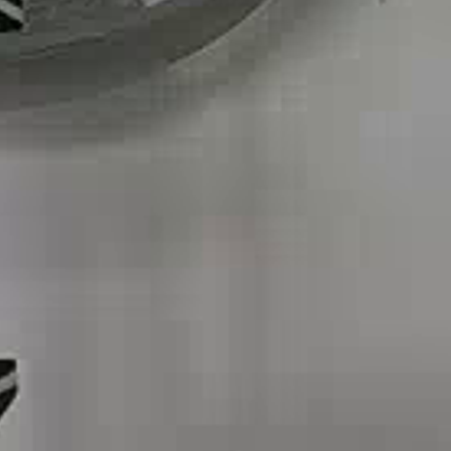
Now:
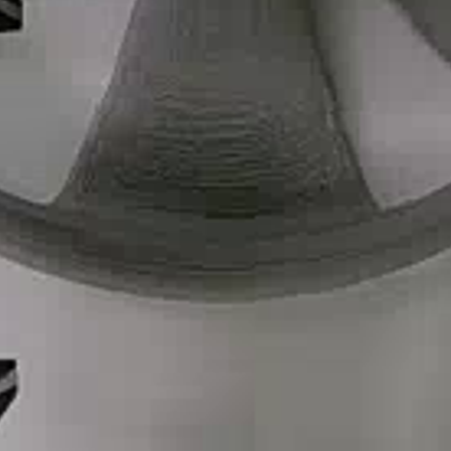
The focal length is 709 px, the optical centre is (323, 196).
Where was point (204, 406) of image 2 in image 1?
[29, 212]
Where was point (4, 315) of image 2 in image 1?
out of view
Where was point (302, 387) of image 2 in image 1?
[115, 181]
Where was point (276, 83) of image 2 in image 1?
out of view
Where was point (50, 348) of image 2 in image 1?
out of view
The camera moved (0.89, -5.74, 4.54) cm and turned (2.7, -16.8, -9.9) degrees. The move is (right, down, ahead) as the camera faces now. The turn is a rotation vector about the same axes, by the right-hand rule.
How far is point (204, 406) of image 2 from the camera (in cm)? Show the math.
Same point in image 1: (29, 212)
Lens distortion: small
Corrected for the turn = (29, 212) rotated by (-2.7, 16.8, 9.9) degrees = (250, 213)
Disparity in y = 213 − 406 = -193 px
Pixels from centre = 213 − 196 = 17 px
Depth = (focal length × move down − pixels from centre × move ahead) / disparity = (709 × (-5.74) − 17 × 4.54) / (-193) = (-4069.66 − 77.18) / (-193) = -4146.84 / (-193) = 21.5 cm
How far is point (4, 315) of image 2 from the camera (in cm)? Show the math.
Same point in image 1: out of view, so can't triangulate
Depth ≈ 21.5 cm
